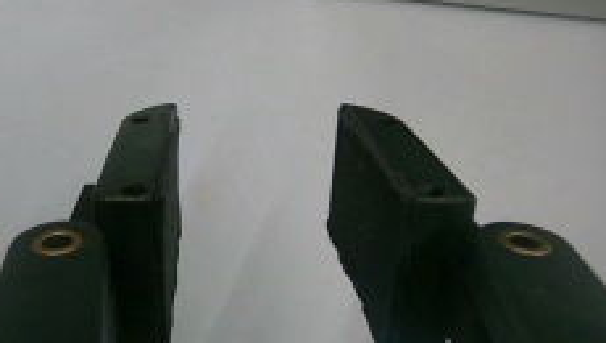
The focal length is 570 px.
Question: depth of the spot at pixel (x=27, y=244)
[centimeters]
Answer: 7.3 cm

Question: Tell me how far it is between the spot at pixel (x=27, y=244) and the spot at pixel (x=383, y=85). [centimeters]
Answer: 15.8 cm

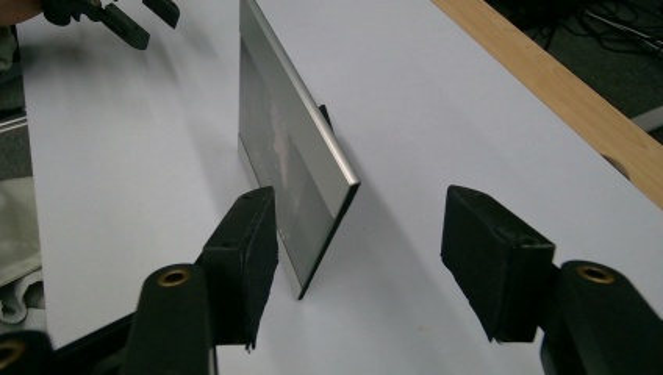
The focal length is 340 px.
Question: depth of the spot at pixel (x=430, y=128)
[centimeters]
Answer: 35.2 cm

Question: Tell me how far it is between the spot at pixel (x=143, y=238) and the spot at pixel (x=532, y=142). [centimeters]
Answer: 38.3 cm

